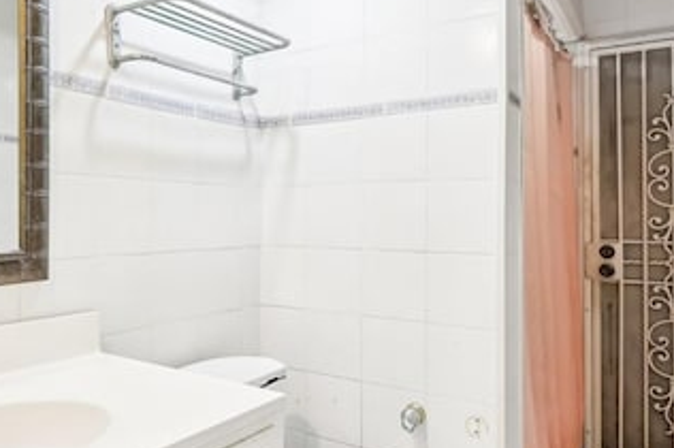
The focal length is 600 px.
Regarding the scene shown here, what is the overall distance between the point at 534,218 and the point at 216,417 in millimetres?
1507

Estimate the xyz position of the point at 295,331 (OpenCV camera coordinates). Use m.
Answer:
(-0.14, 0.34, 1.90)

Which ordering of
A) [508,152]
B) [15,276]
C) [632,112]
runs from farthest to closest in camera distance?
1. [632,112]
2. [508,152]
3. [15,276]

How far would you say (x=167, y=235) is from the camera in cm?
159

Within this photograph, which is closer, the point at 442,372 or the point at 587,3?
the point at 442,372

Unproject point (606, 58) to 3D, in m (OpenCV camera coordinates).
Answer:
(1.24, -0.78, 2.99)

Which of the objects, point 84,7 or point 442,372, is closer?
point 84,7

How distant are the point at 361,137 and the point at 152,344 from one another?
0.84 meters

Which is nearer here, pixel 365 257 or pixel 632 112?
pixel 365 257

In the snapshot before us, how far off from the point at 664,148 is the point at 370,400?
195 centimetres

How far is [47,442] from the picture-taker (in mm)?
1016

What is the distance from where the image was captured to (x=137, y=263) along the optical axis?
149 cm

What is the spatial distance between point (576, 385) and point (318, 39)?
2.02 metres

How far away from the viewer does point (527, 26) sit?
2045 millimetres

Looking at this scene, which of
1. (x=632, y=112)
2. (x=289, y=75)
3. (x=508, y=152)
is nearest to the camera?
(x=508, y=152)

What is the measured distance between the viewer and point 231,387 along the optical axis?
109 centimetres

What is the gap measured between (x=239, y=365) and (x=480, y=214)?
0.76m

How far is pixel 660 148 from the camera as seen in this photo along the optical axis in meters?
2.89

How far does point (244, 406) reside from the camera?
99 cm

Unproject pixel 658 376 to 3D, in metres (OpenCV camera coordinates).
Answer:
(1.42, 0.69, 2.93)

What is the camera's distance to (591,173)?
3.00 meters

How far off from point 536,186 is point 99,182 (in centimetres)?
148

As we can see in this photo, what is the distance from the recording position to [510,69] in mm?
1639
